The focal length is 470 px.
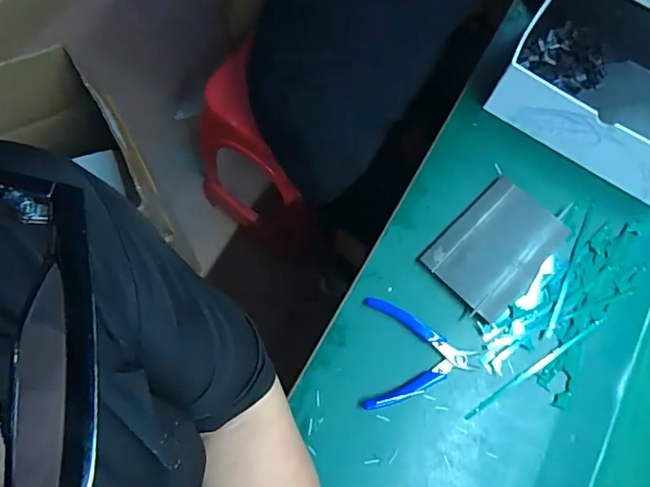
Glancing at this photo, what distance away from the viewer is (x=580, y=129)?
52.6cm

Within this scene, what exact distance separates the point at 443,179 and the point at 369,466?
32.0 cm

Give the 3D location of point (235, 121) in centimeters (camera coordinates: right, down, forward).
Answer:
(-16.4, -22.3, 85.0)

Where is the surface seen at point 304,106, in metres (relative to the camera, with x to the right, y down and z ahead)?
(-0.031, -0.211, 0.710)

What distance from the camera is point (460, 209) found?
0.54 m

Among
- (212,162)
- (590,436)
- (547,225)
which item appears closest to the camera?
(590,436)

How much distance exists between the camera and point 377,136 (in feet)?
2.38

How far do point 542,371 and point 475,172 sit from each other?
0.761ft

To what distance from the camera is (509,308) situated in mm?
510

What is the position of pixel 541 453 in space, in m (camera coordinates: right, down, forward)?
(0.215, 0.209, 0.483)

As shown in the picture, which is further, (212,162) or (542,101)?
(212,162)

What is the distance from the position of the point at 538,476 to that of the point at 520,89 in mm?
409

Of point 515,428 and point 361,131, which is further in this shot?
point 361,131

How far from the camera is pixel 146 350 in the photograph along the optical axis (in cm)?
27.5

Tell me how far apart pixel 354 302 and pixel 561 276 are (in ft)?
0.76

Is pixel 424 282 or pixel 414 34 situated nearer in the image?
pixel 424 282

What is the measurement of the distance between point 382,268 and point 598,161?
28.6 centimetres

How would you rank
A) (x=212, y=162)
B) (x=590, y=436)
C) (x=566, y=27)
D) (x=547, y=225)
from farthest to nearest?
(x=212, y=162) → (x=566, y=27) → (x=547, y=225) → (x=590, y=436)

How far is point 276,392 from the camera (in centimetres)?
41.3

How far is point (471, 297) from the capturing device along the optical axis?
0.51 meters

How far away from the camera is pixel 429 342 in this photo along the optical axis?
50.0 centimetres

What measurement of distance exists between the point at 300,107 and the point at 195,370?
1.671ft

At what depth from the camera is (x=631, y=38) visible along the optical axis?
596mm
